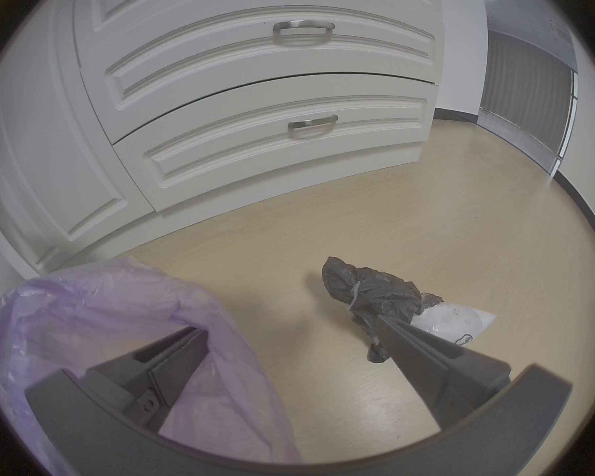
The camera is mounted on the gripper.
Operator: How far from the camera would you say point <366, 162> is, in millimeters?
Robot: 433mm
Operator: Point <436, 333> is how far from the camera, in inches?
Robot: 5.5in
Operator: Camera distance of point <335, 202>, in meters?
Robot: 0.392m
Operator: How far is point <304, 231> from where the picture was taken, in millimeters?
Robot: 346mm
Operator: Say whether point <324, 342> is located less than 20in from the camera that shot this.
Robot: yes
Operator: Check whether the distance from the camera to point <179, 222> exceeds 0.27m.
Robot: yes
